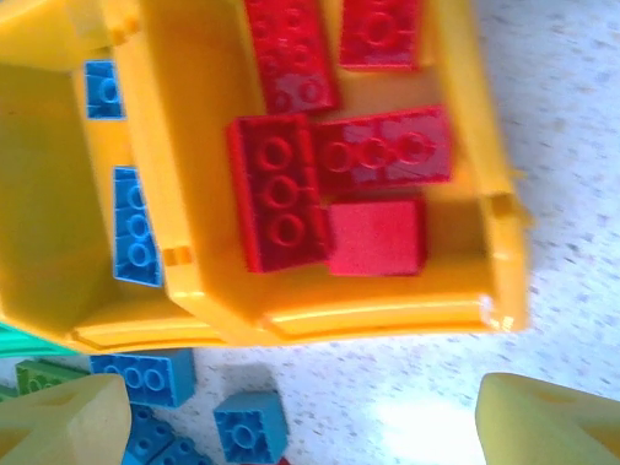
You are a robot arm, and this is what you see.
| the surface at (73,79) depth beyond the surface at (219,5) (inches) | 2.6 |
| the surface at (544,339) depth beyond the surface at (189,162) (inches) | 1.3 |
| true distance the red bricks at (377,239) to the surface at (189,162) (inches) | 3.2 |
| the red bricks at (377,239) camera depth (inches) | 7.9 |
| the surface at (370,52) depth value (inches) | 7.8 |
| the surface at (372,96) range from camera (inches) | 8.7 |
